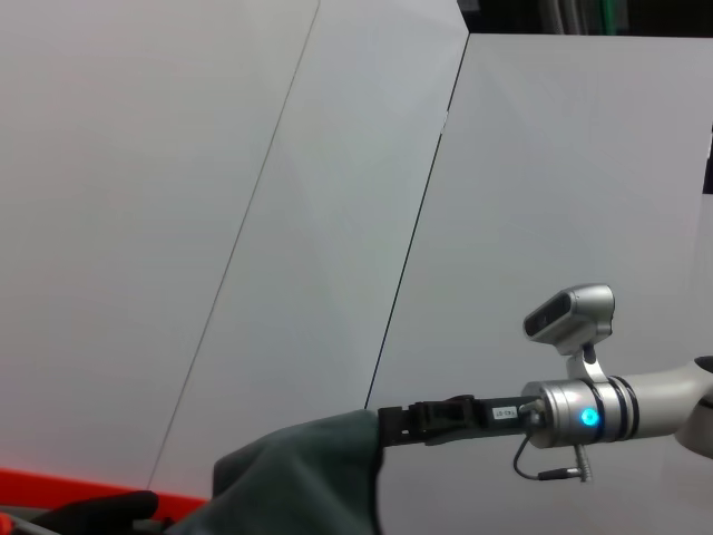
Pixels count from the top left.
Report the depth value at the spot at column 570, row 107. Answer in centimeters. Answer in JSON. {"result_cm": 104.8}
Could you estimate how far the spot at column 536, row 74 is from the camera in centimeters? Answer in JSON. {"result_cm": 108.6}
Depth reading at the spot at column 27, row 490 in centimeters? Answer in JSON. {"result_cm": 50.9}
